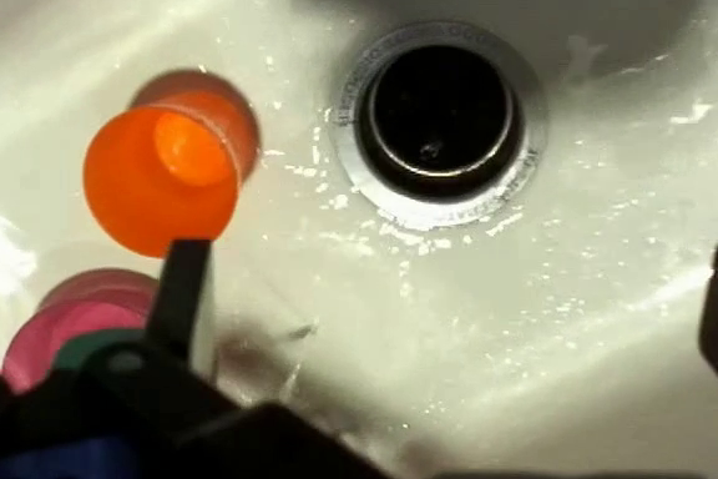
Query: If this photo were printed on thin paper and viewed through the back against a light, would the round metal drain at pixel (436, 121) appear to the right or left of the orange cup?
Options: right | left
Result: left
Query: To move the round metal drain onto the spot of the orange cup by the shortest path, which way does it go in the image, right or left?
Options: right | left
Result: left
